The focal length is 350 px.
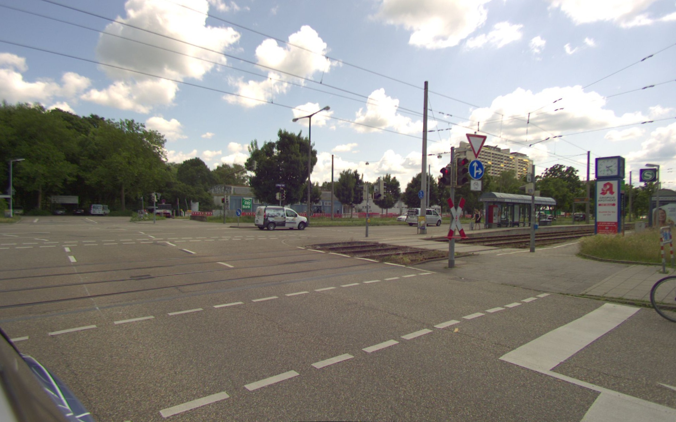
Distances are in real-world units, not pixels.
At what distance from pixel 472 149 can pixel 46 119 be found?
68.2 meters

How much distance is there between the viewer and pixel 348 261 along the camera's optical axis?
1096 cm

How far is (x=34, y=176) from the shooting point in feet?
189

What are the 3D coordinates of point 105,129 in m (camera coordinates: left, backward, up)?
(39.12, -60.52, 13.37)

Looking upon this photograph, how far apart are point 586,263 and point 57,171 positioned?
67471 mm

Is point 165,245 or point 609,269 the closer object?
point 609,269

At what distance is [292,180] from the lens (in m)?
45.8

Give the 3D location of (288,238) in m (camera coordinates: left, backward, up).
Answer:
(2.40, -19.09, -1.51)

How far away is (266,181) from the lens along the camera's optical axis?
148ft

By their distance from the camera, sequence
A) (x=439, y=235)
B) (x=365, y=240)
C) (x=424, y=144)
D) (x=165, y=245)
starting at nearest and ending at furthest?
(x=165, y=245)
(x=365, y=240)
(x=439, y=235)
(x=424, y=144)

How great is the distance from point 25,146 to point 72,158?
9536mm

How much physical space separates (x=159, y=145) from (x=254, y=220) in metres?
51.5

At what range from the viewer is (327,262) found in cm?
1073

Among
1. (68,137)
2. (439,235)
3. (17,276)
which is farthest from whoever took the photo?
(68,137)

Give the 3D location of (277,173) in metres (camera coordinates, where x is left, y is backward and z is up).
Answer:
(7.11, -45.07, 4.58)

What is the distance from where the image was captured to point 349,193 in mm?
54495

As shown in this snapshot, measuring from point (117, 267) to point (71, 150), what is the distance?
66720 millimetres

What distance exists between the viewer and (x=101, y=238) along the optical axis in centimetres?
1654

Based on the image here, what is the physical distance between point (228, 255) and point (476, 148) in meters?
8.56

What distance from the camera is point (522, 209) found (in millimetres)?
35597

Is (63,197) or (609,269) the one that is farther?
(63,197)

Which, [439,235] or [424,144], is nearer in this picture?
[439,235]

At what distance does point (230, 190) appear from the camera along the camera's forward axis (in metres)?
69.8
